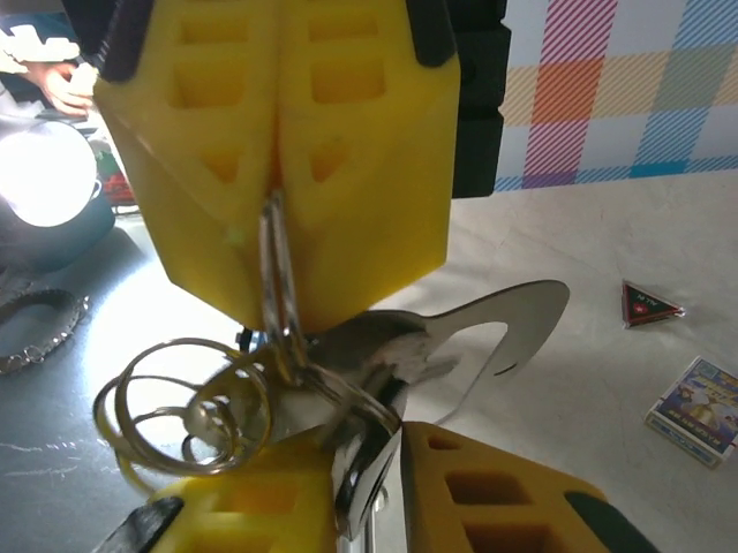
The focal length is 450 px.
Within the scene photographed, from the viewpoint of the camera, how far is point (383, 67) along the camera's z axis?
2.45 inches

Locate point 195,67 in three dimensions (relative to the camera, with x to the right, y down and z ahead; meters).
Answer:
(-0.023, -0.029, 0.062)

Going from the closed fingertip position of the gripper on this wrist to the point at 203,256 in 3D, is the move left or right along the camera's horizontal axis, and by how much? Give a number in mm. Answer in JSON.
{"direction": "left", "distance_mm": 22}

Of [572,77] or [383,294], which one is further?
[572,77]

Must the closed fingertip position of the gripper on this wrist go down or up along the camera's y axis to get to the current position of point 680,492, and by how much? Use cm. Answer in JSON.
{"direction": "down", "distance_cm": 13.6}

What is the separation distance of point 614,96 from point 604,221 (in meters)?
0.19

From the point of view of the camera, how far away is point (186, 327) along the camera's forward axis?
54.7 centimetres

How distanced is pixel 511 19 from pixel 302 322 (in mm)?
653

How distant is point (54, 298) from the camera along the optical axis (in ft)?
1.99

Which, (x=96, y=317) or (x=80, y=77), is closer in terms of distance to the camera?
(x=96, y=317)

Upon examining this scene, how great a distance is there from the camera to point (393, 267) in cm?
6.3

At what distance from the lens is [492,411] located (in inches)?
16.79

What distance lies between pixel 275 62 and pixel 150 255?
26.41 inches

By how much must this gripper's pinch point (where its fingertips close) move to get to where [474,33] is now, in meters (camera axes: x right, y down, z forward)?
(0.025, -0.093, 0.014)

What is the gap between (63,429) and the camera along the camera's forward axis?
46.0 centimetres

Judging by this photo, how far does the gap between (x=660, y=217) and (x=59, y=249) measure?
824 millimetres

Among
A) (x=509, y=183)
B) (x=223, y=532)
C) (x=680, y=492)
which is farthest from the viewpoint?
(x=509, y=183)

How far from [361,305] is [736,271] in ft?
2.07

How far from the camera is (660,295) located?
1.636 ft

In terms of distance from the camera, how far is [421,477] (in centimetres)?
6.8

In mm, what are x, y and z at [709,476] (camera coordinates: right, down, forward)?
(280, 161, 364)

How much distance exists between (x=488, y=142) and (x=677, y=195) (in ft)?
2.18

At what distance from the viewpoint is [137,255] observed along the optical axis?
66.5cm

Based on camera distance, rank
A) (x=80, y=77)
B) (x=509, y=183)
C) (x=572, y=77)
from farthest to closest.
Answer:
(x=80, y=77)
(x=509, y=183)
(x=572, y=77)

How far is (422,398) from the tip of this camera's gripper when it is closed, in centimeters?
36.6

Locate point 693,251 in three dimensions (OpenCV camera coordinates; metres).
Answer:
(0.404, -0.032, 0.549)

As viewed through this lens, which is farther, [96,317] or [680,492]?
[96,317]
